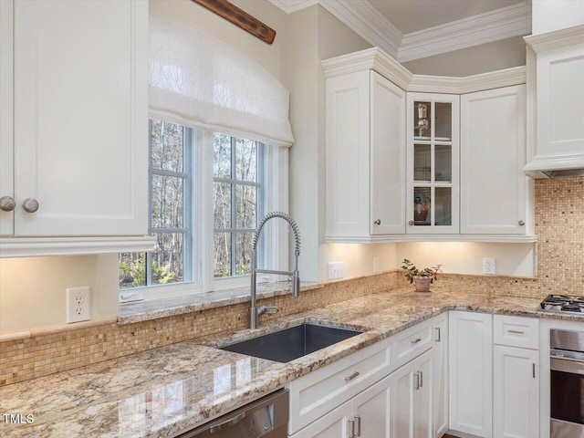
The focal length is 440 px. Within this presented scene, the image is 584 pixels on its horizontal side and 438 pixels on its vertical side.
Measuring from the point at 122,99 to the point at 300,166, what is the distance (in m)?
1.54

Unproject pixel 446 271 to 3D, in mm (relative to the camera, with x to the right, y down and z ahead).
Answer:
(1178, 399, 3371)

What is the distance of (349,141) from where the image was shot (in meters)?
2.66

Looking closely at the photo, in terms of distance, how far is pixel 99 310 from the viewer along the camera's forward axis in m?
1.56

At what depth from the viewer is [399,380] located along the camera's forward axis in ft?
7.20

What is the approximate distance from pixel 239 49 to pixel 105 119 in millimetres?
1362

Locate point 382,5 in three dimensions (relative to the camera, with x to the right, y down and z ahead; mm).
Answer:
(614, -1447, 2994)

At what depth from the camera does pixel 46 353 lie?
4.65ft

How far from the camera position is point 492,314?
8.68ft

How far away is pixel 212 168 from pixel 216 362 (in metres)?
1.08

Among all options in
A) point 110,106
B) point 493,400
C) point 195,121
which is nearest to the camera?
point 110,106

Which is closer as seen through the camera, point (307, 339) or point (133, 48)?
point (133, 48)

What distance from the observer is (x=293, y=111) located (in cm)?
276

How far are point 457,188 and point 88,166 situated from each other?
2497mm

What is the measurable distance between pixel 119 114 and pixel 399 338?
164 centimetres

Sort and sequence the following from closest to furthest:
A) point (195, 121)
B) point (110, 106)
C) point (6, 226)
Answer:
point (6, 226), point (110, 106), point (195, 121)

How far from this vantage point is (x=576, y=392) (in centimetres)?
237

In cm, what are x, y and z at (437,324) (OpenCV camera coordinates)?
(87, 63, 265)

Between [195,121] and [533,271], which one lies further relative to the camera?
[533,271]

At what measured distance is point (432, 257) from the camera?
344 centimetres

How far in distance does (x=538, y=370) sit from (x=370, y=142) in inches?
63.2

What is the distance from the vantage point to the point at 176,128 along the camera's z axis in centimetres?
219

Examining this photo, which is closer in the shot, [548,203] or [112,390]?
[112,390]
